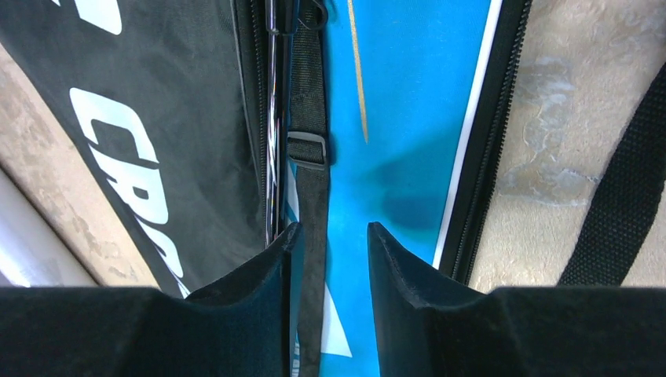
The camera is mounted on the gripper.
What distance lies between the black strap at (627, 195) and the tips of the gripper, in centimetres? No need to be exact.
11 cm away.
